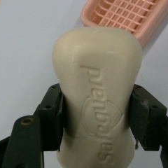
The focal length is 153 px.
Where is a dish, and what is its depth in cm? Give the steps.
Location: (124, 15)
Endpoints: (83, 23), (160, 23)
Size in the image = 160 - 83 = 77 px
Physical size ≈ 9.3 cm
Distance = focal length · physical size / size in the image = 153 · 9.3 / 77 = 18.5 cm
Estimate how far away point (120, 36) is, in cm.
7.8
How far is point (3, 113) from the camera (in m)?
0.24
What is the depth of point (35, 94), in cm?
22.9
